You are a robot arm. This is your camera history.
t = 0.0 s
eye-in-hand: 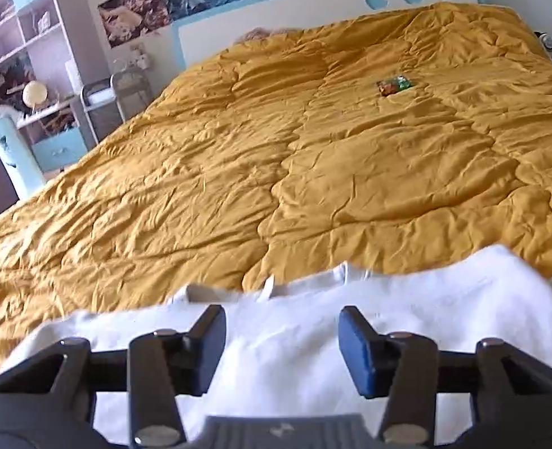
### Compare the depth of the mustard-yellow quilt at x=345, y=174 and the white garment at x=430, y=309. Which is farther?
the mustard-yellow quilt

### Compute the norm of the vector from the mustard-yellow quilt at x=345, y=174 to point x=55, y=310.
0.441 m

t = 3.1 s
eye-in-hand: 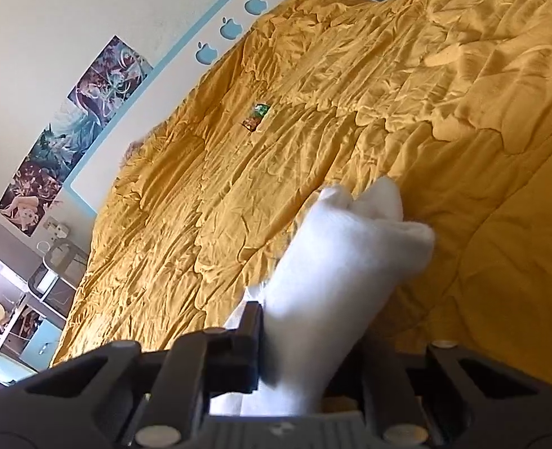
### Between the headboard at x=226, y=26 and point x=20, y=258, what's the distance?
1.769 m

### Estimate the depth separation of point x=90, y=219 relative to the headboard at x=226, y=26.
0.347 m

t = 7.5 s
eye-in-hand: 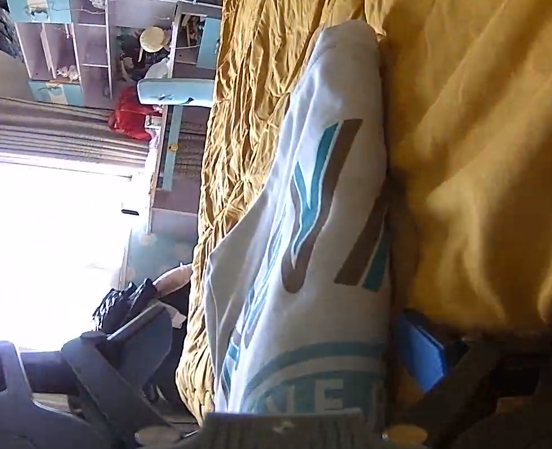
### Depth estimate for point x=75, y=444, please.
0.053 m

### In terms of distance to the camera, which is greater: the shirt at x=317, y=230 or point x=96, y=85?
point x=96, y=85

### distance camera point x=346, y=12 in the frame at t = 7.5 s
0.292 m

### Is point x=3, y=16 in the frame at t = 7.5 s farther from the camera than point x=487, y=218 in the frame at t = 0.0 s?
yes

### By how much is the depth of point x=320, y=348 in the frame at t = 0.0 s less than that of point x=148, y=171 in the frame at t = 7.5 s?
2.389 m

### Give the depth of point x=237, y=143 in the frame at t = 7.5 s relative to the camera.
0.685 m

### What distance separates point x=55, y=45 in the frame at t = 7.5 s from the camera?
2.337 m

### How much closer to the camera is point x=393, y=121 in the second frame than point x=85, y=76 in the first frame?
1.632 m

